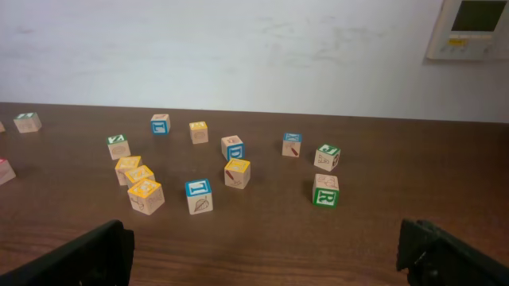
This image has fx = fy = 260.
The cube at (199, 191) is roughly 3.0 cm across.
